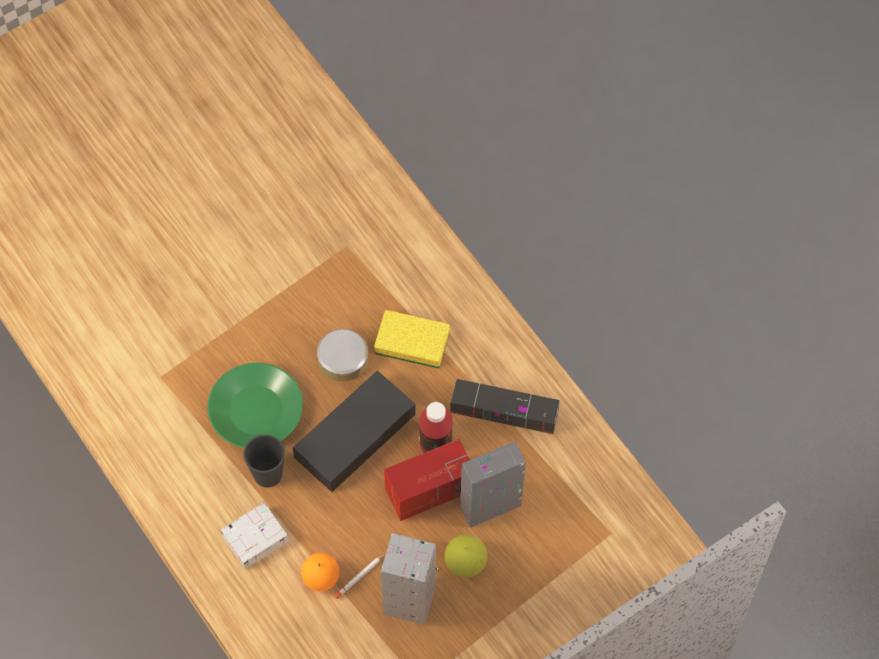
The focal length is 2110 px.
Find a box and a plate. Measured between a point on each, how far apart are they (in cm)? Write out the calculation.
Box: at (254, 535), depth: about 336.3 cm
Plate: at (254, 403), depth: about 349.8 cm
Gap across the image: about 20.6 cm
Depth gap = 349.8 - 336.3 = 13.5 cm
Distance = sqrt(gap across the image^2 + depth gap^2) = sqrt(20.6^2 + 13.5^2) = 24.6 cm
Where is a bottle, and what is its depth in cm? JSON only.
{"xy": [434, 426], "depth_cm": 337.4}
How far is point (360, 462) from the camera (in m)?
3.44
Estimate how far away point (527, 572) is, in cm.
336.8
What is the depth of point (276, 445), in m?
3.39
